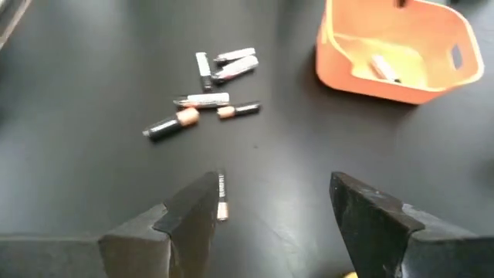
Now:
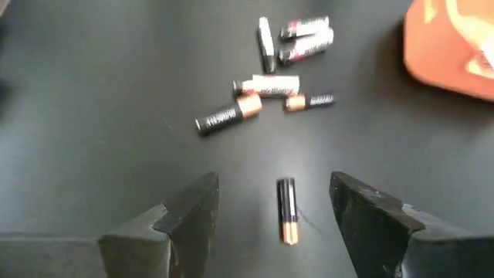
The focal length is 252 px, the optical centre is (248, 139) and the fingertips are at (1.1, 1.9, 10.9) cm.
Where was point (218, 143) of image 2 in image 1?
[164, 146]
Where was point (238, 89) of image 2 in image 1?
[179, 103]
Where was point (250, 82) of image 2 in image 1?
[187, 97]
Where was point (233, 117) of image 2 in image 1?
[174, 125]
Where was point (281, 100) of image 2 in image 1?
[215, 109]
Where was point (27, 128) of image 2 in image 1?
[18, 142]
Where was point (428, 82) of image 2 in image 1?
[334, 87]
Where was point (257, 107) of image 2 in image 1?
[194, 116]
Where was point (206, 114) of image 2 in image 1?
[153, 125]
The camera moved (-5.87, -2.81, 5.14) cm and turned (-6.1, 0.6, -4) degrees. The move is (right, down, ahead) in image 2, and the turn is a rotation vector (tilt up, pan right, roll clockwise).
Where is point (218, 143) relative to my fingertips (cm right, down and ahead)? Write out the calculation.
In image 1: (164, 146)
Lens distortion: small
Corrected for the turn = (164, 146) rotated by (6.1, -0.6, 4) degrees = (161, 113)
Shift in x = 161 - 218 = -57 px
Pixels from centre = 161 - 248 = -87 px
Depth = (focal length * move right - pixels from centre * move ahead) / shift = (252 * (-5.87) - (-87) * 5.14) / (-57) = (-1479.24 - (-447.18)) / (-57) = -1032.06 / (-57) = 18.1 cm
Right of the camera = (x - centre x) * depth / focal length = (218 - 248) * 18.1 / 252 = -2.2 cm
Down from the camera = (y - centre y) * depth / focal length = (143 - 139) * 18.1 / 252 = 0.3 cm
Offset = (right, down, depth) - fingertips = (-2.2, 0.3, 18.1) - (1.1, 1.9, 10.9) = (-3.3, -1.6, 7.2) cm
Is that point where the fingertips would close? no
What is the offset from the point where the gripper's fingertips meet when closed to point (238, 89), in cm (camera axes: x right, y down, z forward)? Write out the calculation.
In image 1: (179, 103)
Lens distortion: small
Corrected for the turn = (179, 103) rotated by (6.1, -0.6, 4) degrees = (178, 70)
Shift in x = 178 - 238 = -60 px
Pixels from centre = 178 - 248 = -70 px
Depth = (focal length * move right - pixels from centre * move ahead) / shift = (252 * (-5.87) - (-70) * 5.14) / (-60) = (-1479.24 - (-359.8)) / (-60) = -1119.44 / (-60) = 18.7 cm
Right of the camera = (x - centre x) * depth / focal length = (238 - 248) * 18.7 / 252 = -0.7 cm
Down from the camera = (y - centre y) * depth / focal length = (89 - 139) * 18.7 / 252 = -3.7 cm
Offset = (right, down, depth) - fingertips = (-0.7, -3.7, 18.7) - (1.1, 1.9, 10.9) = (-1.8, -5.6, 7.8) cm
Is that point where the fingertips would close? no
